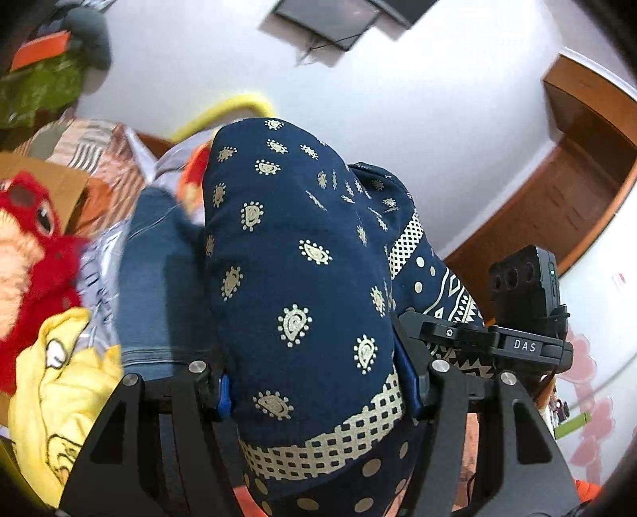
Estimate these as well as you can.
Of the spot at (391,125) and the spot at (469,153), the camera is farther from the spot at (469,153).
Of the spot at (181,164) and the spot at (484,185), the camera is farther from the spot at (484,185).
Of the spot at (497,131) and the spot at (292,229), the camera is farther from the spot at (497,131).
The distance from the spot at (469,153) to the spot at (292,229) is 1.9 metres.
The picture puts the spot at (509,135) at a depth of 1.3 metres.
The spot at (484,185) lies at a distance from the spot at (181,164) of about 2.1 metres.
